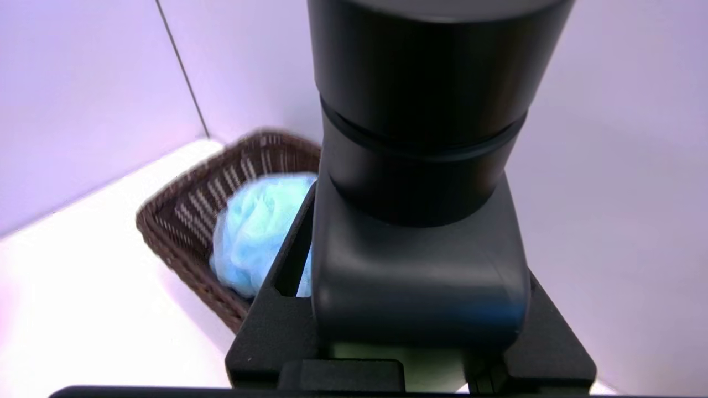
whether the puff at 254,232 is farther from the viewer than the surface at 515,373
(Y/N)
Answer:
Y
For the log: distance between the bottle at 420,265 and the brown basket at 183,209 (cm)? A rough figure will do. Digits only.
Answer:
39
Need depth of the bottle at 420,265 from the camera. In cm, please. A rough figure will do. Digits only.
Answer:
6
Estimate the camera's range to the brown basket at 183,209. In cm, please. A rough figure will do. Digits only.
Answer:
40
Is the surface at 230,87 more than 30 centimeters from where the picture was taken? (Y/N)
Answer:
Y
